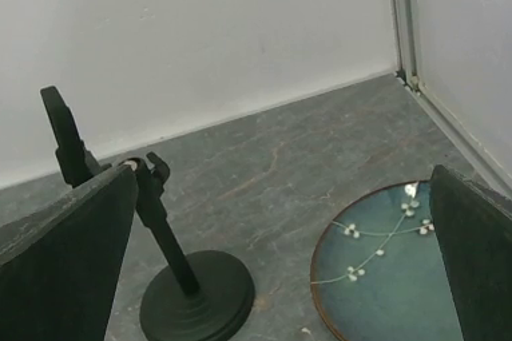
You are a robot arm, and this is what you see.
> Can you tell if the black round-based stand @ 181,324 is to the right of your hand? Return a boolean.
false
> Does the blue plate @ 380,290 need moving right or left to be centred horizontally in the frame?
left
